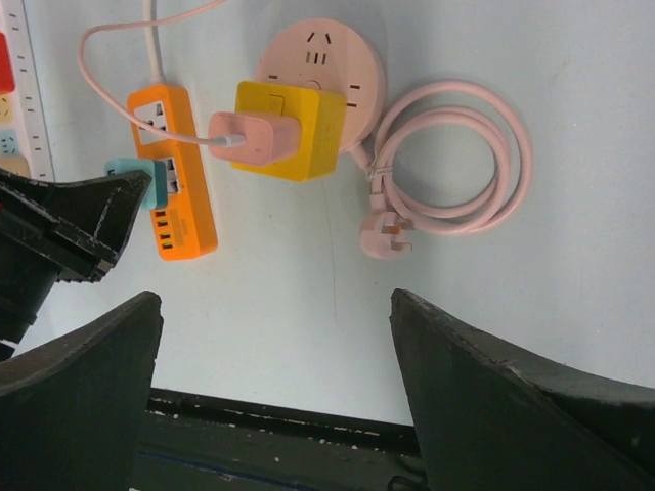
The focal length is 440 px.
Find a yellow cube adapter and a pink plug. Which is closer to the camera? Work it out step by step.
Yellow cube adapter: at (313, 106), depth ≈ 27.2 cm
Pink plug: at (271, 132), depth ≈ 24.5 cm
Depths: 24.5 < 27.2
Closer: pink plug
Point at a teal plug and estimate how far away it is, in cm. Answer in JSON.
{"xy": [118, 166], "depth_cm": 35.0}
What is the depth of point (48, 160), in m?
0.502
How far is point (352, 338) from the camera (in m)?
0.393
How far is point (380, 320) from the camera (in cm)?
37.8
